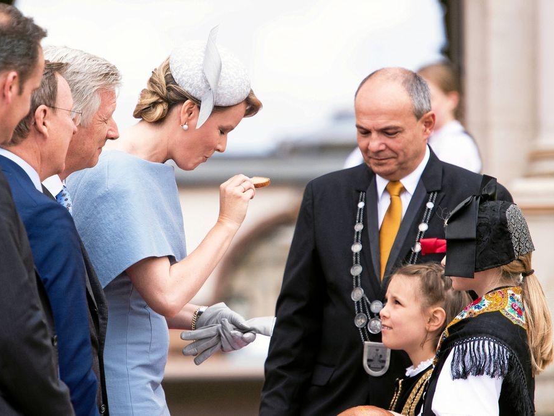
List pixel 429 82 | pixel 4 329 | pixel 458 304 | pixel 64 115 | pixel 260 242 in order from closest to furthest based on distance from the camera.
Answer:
pixel 4 329, pixel 64 115, pixel 458 304, pixel 429 82, pixel 260 242

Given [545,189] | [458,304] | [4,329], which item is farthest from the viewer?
[545,189]

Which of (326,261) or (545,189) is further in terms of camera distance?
(545,189)

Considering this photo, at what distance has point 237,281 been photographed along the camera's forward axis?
17982 mm

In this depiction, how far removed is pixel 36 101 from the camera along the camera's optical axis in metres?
4.69

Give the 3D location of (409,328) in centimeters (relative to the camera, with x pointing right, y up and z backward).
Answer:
(38, -35, -589)

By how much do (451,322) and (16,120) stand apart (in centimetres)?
164

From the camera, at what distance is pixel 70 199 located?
5.88 metres

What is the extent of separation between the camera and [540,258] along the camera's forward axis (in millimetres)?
14487

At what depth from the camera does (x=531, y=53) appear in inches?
606

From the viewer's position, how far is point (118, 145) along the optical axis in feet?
19.5

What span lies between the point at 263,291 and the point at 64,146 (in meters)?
13.2

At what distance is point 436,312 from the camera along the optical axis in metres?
5.91

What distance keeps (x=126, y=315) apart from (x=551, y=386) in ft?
29.7

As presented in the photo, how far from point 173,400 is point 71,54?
37.1 feet

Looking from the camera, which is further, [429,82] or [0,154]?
[429,82]

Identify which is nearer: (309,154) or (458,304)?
(458,304)

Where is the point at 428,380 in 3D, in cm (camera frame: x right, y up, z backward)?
(42, -47, -557)

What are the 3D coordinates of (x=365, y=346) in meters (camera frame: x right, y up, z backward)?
(0.28, -0.44, -6.39)

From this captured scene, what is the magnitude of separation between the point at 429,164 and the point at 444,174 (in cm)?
7

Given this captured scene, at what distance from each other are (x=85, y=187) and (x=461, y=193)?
4.65 feet

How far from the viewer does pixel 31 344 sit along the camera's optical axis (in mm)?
3972

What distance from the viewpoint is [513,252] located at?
5244mm
